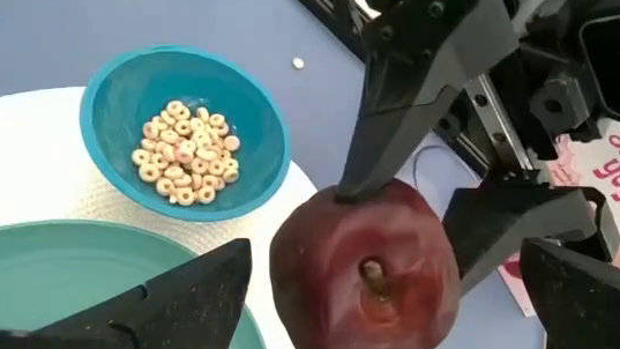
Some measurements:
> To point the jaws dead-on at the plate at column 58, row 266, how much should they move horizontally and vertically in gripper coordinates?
Go 20.0 centimetres left and 7.7 centimetres down.
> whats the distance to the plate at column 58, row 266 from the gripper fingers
The plate sits 24.2 centimetres from the gripper's fingertips.
